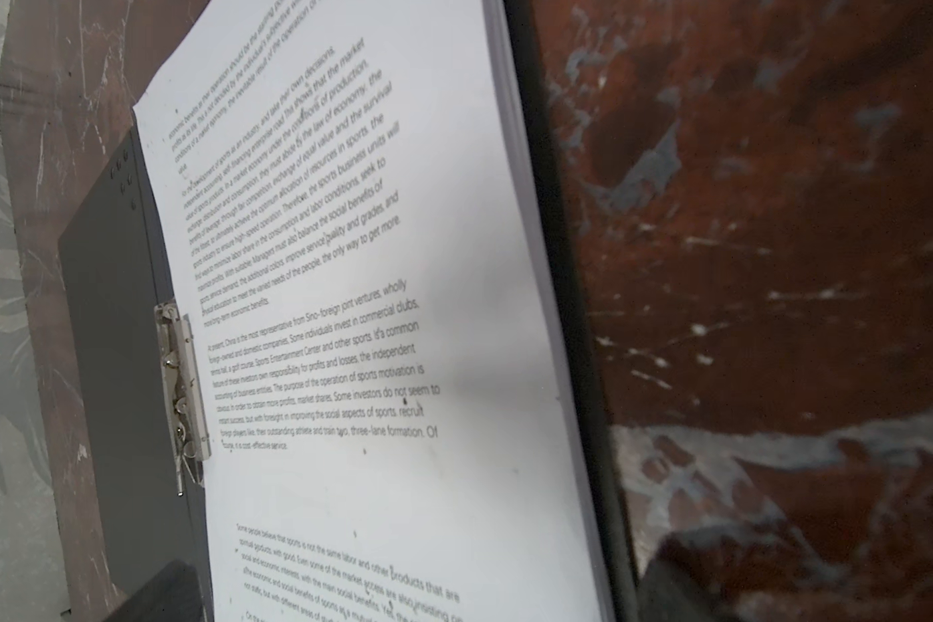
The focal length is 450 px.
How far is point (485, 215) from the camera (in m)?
0.110
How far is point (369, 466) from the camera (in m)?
0.148
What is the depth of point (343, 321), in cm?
15.1
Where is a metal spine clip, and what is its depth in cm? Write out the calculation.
Position in the image: (184, 405)
Endpoints: (169, 301), (196, 483)
Apparent span = sqrt((196 - 169)**2 + (483 - 301)**2) = 184 px
True span ~ 9.6 cm
Distance = focal length * true span / apparent span = 450 * 9.6 / 184 = 23.5 cm
